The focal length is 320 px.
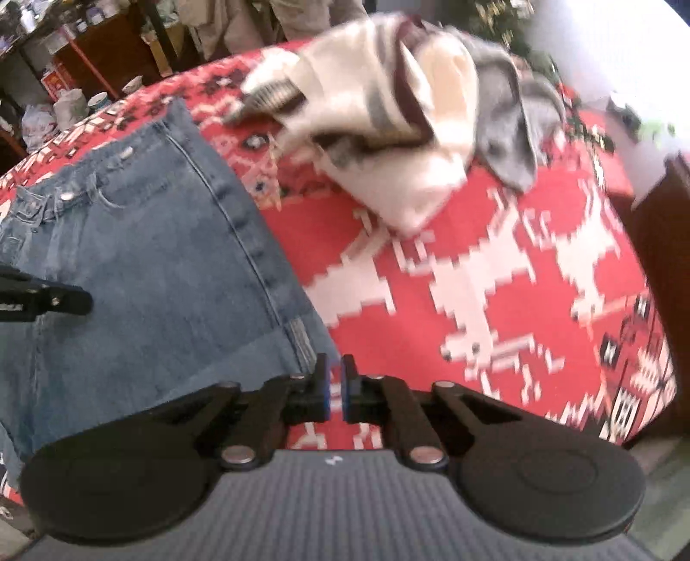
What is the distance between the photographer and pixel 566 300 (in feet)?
0.64

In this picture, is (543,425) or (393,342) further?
(393,342)

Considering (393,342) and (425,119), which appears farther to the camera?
(393,342)

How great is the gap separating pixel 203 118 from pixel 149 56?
4.809 feet

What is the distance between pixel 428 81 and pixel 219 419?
0.21 meters

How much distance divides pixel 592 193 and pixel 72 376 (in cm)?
50.0

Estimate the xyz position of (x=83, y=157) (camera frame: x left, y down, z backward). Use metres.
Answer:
(0.328, -0.167, -0.301)

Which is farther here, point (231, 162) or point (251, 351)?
point (231, 162)

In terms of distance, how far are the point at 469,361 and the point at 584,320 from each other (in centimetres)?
10.5

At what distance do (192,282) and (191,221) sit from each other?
2.17 inches

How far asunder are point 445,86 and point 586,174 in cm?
20.1

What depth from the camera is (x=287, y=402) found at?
0.09m

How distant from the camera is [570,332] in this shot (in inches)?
7.26

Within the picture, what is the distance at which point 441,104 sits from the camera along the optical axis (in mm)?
170

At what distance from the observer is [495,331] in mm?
192

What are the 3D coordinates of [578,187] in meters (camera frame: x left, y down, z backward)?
(-0.237, -0.093, -0.230)

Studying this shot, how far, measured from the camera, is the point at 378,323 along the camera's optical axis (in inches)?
7.95

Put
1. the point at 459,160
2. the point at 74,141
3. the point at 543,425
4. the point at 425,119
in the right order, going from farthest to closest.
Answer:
the point at 74,141
the point at 459,160
the point at 425,119
the point at 543,425

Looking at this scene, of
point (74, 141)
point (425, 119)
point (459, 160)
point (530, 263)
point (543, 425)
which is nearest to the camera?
point (543, 425)

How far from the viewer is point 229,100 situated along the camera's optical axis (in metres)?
0.31

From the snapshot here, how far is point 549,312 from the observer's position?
0.19 meters

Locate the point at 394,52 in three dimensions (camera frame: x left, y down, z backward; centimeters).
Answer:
(-3.4, -12.6, -13.8)

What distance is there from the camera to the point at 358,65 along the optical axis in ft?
0.57
